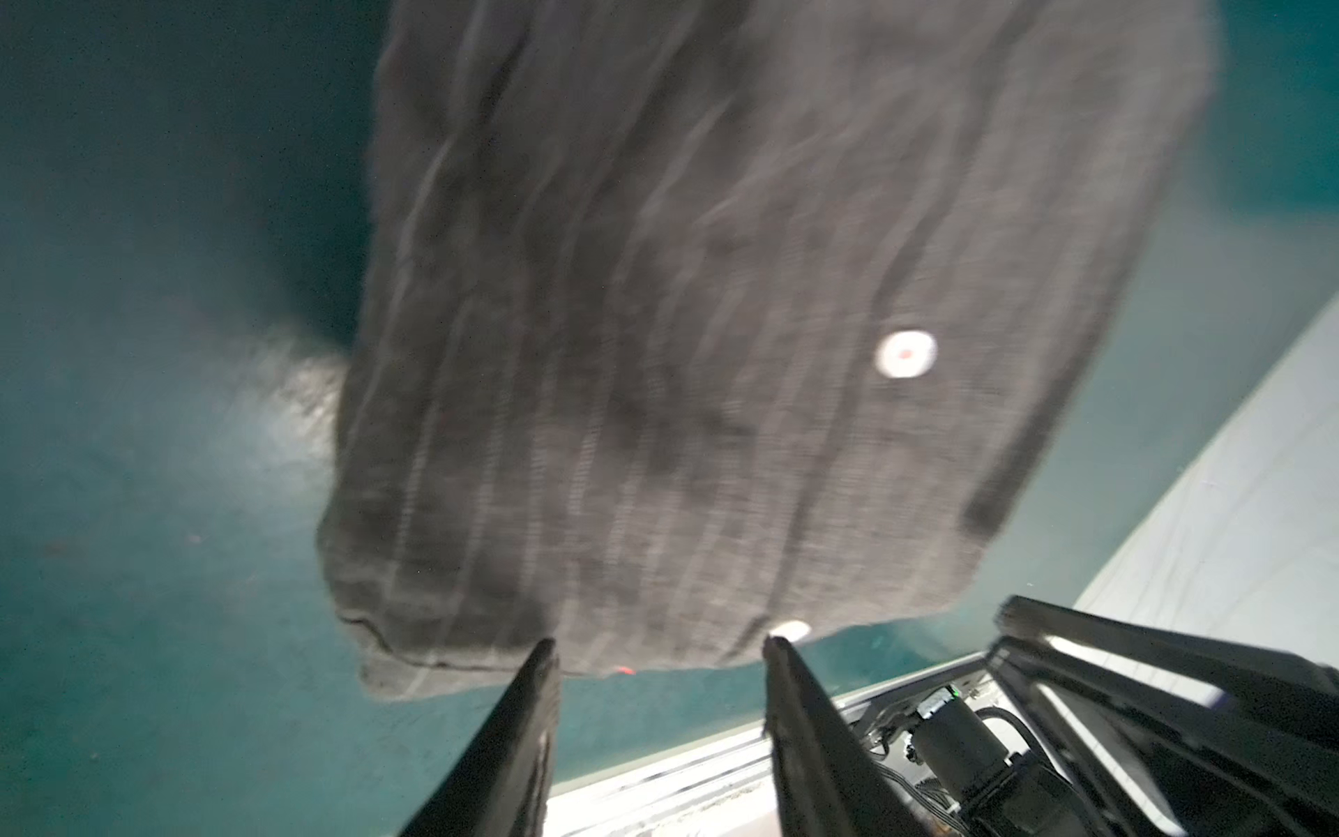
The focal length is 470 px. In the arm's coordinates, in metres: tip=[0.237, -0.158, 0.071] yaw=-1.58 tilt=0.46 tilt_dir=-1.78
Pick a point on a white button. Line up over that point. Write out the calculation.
White button: at (904, 358)
Going straight down, the gripper lands at: (617, 585)
Gap right in the image ≈ 0.073 m
Gap up in the image ≈ 0.045 m
Image right, in the arm's axes = (cos(yaw), sin(yaw)) = (cos(-1.58), sin(-1.58)) = (-0.009, -1.000)
Image up, in the arm's axes = (-sin(yaw), cos(yaw)) = (1.000, -0.009)
Move = gap right × image right + gap up × image up = 0.073 × (-0.009, -1.000) + 0.045 × (1.000, -0.009) = (0.044, -0.073) m
Target = tip + move = (0.237, -0.158) + (0.044, -0.073) = (0.281, -0.231) m
Length of the move = √(0.044² + (-0.073)²) = 0.085 m
Lined up already (within 0.02 m)? 0.085 ≥ 0.02, so no
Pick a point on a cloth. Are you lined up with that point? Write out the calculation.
Cloth: at (685, 193)
Going straight down, the gripper lands at: (617, 585)
Gap right in the image ≈ 0.016 m
Gap up in the image ≈ 0.081 m
Image right, in the arm's axes = (cos(yaw), sin(yaw)) = (cos(-1.58), sin(-1.58)) = (-0.009, -1.000)
Image up, in the arm's axes = (-sin(yaw), cos(yaw)) = (1.000, -0.009)
Move = gap right × image right + gap up × image up = 0.016 × (-0.009, -1.000) + 0.081 × (1.000, -0.009) = (0.081, -0.017) m
Target = tip + move = (0.237, -0.158) + (0.081, -0.017) = (0.318, -0.175) m
Length of the move = √(0.081² + (-0.017)²) = 0.083 m
Lined up (within 0.02 m)? 0.083 ≥ 0.02, so no
